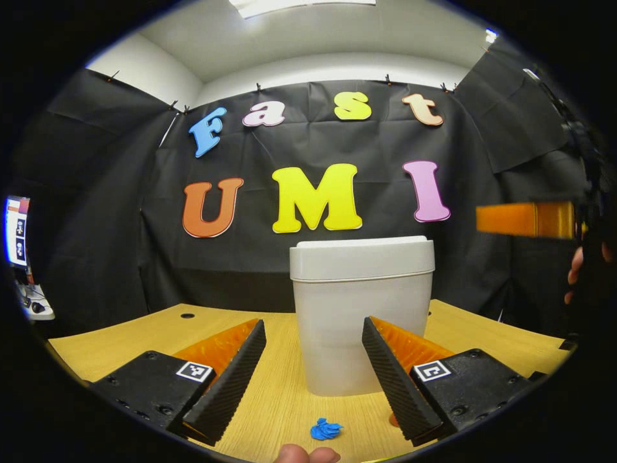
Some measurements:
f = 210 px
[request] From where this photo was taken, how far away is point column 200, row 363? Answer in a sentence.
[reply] It's 72mm away.
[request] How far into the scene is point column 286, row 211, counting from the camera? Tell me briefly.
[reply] Close to 831mm.
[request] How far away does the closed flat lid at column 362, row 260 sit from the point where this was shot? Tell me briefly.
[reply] Looks like 223mm.
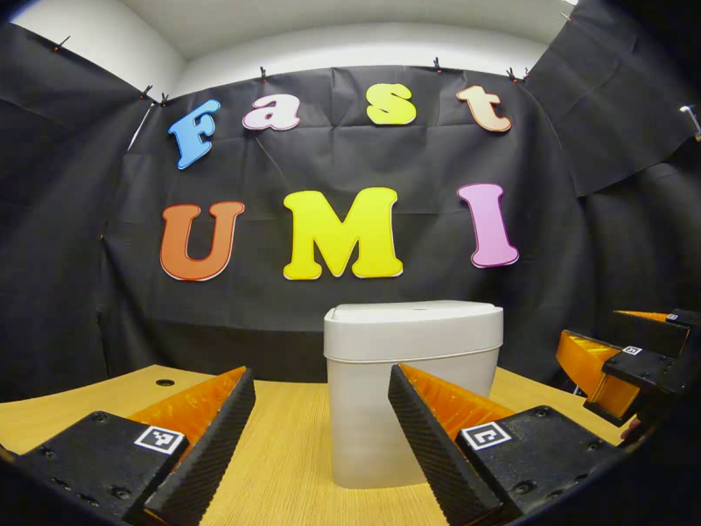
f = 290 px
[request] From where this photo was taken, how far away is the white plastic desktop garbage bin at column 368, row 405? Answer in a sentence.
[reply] It's 248mm away.
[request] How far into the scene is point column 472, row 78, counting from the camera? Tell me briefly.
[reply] Close to 896mm.
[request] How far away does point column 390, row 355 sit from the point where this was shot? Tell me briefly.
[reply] Looks like 248mm.
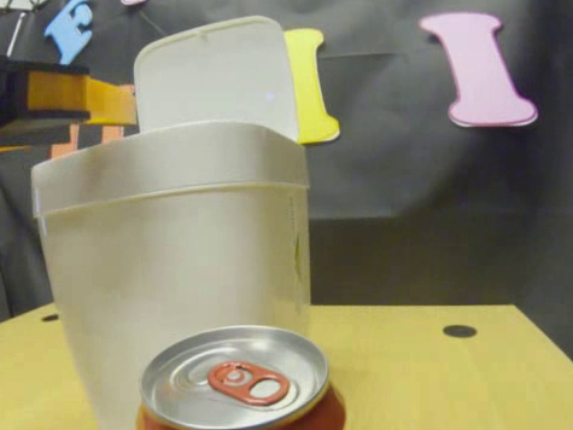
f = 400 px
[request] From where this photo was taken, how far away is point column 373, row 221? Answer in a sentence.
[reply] It's 687mm away.
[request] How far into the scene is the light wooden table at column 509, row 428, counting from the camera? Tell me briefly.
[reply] Close to 258mm.
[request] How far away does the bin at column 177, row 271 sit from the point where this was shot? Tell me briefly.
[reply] Looks like 232mm.
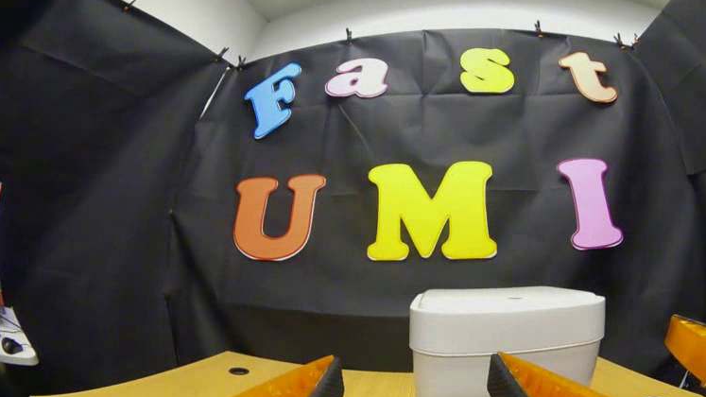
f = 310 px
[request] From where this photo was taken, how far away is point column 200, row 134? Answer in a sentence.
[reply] It's 1073mm away.
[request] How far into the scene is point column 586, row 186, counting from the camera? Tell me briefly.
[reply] Close to 673mm.
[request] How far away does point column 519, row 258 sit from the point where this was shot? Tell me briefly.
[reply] Looks like 708mm.
